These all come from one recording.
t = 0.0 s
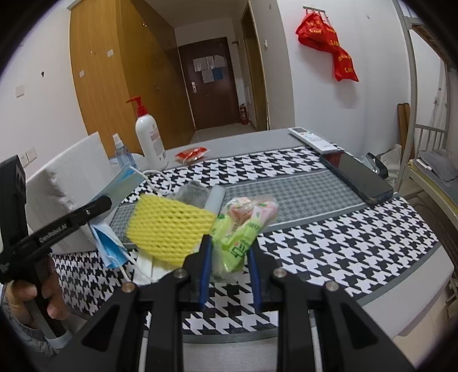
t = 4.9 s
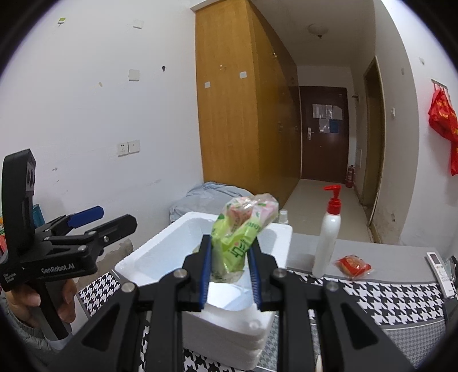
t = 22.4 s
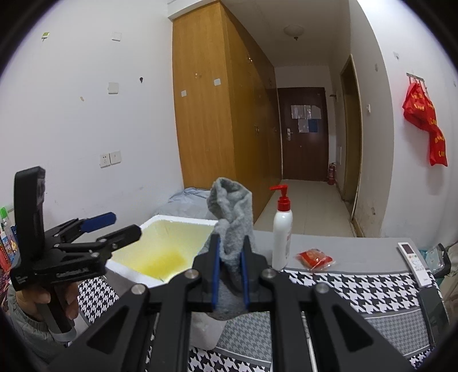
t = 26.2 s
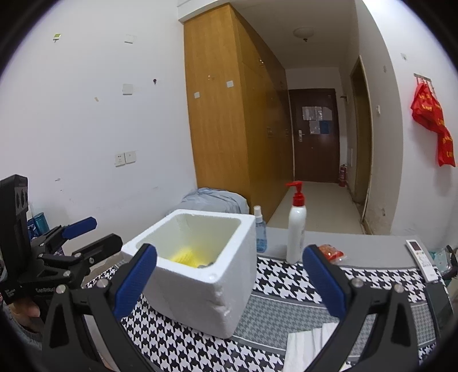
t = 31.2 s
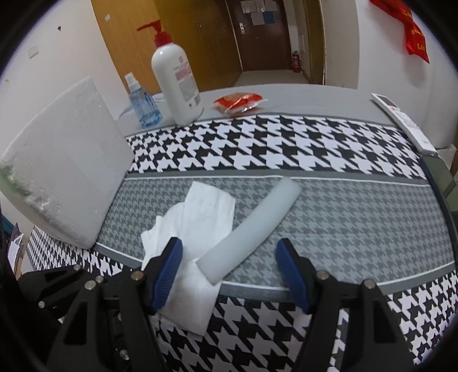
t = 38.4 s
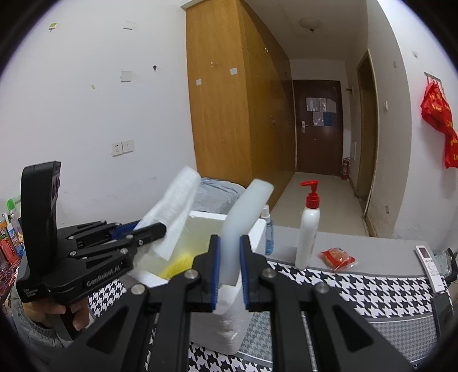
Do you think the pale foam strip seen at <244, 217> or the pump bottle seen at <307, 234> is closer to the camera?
the pale foam strip
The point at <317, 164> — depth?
340.8cm
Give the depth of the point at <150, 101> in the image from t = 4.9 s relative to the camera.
107.3cm
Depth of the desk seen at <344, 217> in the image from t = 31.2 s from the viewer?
12.7cm
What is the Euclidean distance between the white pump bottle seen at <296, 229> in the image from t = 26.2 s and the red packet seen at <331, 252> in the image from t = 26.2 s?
12.4cm
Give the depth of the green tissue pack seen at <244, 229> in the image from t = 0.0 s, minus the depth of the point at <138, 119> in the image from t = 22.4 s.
-105.3cm
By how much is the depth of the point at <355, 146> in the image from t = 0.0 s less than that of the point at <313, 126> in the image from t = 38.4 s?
184.8cm
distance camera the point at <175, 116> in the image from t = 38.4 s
137.5cm
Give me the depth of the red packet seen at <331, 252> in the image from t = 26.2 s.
36.7cm
